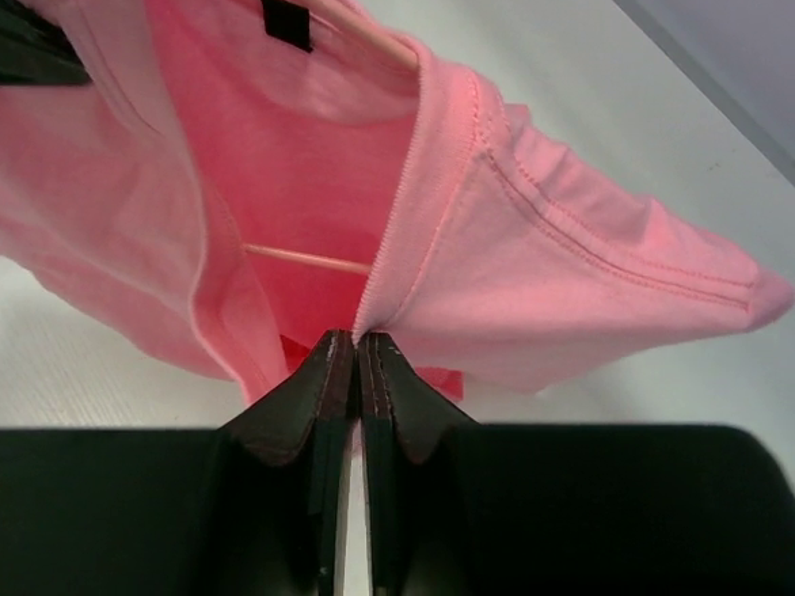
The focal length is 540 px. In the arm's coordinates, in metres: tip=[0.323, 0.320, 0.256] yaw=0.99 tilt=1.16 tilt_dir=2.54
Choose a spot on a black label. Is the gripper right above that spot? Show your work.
Black label: at (288, 19)
Going straight down, the gripper lands at: (356, 342)
Error right in the image: about -0.018 m
Error up in the image: about 0.075 m
Image right, in the arm's axes = (cos(yaw), sin(yaw)) = (cos(0.99), sin(0.99)) = (0.549, 0.836)
Image up, in the arm's axes = (-sin(yaw), cos(yaw)) = (-0.836, 0.549)
Move = error right * image right + error up * image up = -0.018 * (0.549, 0.836) + 0.075 * (-0.836, 0.549) = (-0.073, 0.026) m
New position = tip + move = (0.323, 0.320) + (-0.073, 0.026) = (0.250, 0.346) m
Distance to move = sqrt((-0.073)^2 + 0.026^2) = 0.077 m
Lined up (within 0.02 m)? 0.077 >= 0.02, so no
